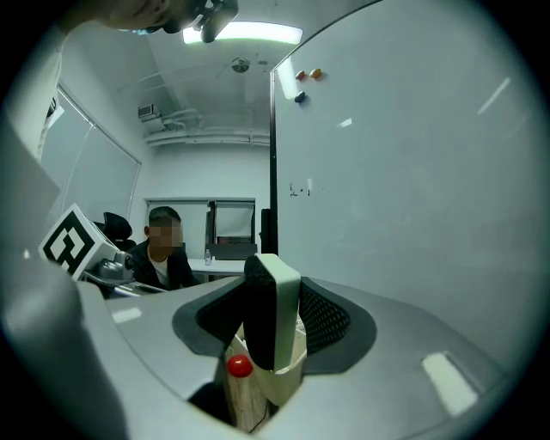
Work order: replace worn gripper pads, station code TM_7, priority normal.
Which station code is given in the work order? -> The station code given is TM_7.
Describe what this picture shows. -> A fisheye view from a gripper shows its dark fingers around a black and pale green block above a light-coloured cup, in a room with a large whiteboard and a person seated in the background.
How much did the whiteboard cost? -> The photo doesn't show what the whiteboard cost, so I can't tell.
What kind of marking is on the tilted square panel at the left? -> It has a blocky black-and-white pattern, like a printed square marker code.
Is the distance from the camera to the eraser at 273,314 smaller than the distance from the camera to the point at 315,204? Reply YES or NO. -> YES
